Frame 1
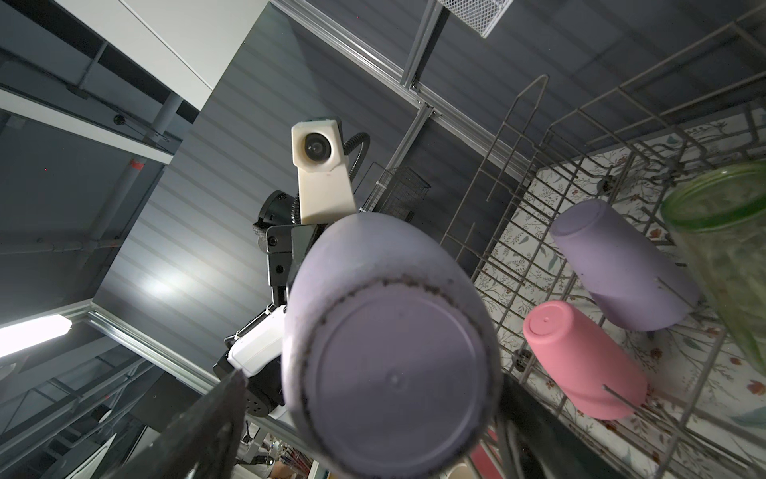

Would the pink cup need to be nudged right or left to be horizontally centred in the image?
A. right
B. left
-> B
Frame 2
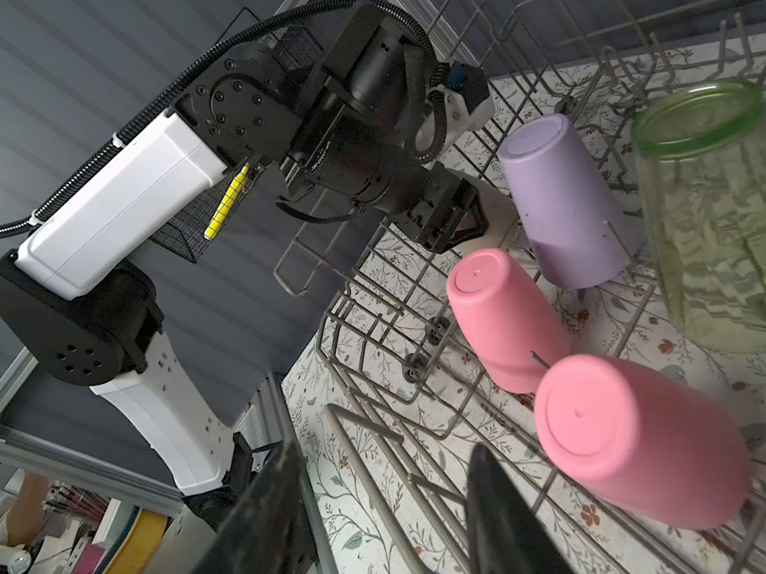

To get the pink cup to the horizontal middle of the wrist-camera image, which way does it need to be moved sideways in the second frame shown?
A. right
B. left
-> B
